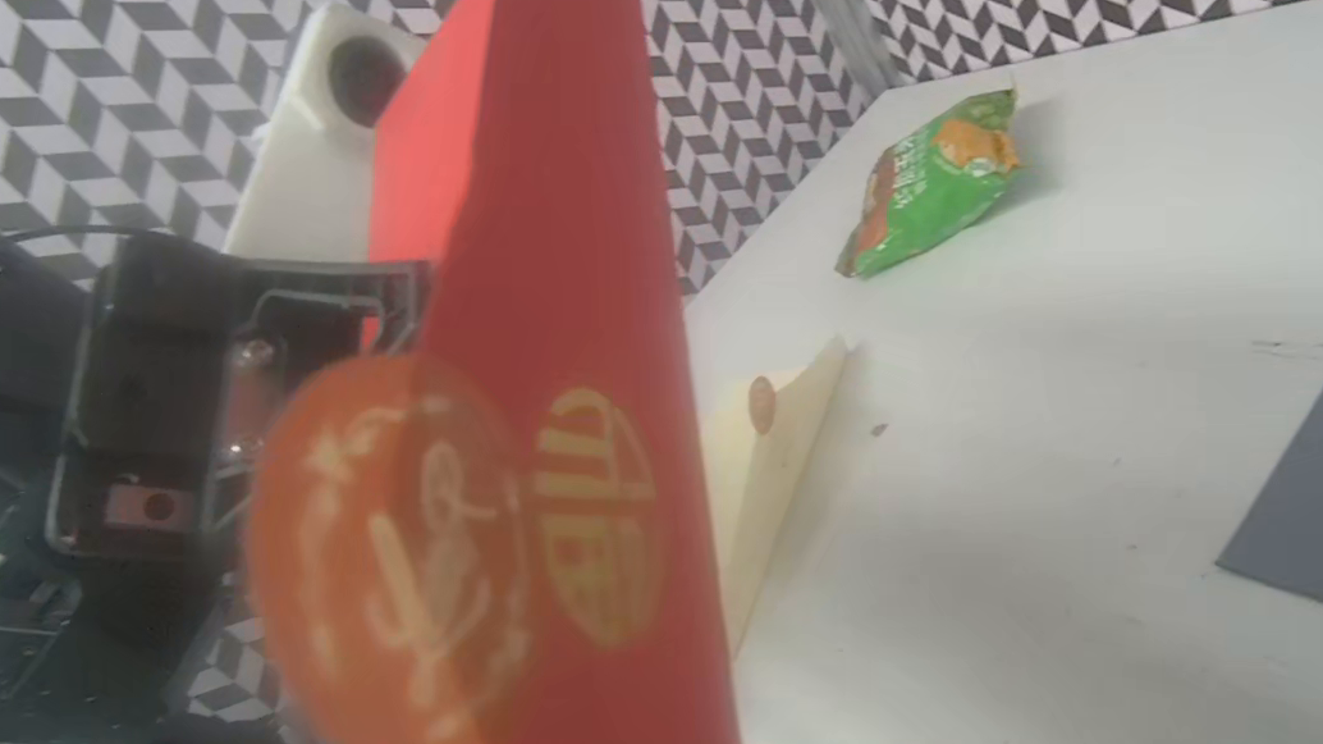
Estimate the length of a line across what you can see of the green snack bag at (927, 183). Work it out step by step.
True size ≈ 7.0 cm
Endpoints: (901, 141), (958, 232)
Size in the image = √((958 - 901)² + (232 - 141)²) = 107 px
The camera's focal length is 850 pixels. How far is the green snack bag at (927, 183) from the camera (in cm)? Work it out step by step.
Distance = focal length × true size / size in the image = 850 × 7.0 / 107 = 55.6 cm
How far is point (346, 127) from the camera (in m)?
0.240
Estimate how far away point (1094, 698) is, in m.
0.301
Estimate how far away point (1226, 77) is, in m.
0.509
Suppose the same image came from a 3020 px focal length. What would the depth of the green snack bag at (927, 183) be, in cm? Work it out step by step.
Distance = focal length × true size / size in the image = 3020 × 7.0 / 107 = 197.6 cm
